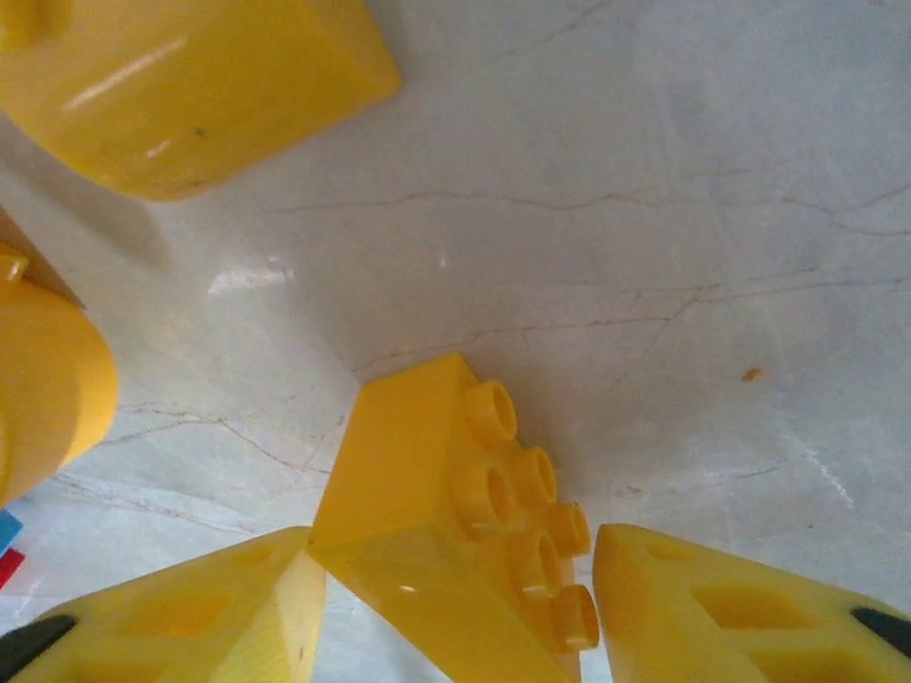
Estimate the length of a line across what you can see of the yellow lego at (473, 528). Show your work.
Physical size ≈ 5.1 cm
Opposite edges: (351, 421), (597, 637)
Apparent size = √((597 - 351)² + (637 - 421)²) = 327 px
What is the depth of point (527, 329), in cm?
8.4
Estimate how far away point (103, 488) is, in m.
0.12
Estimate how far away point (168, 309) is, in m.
0.09
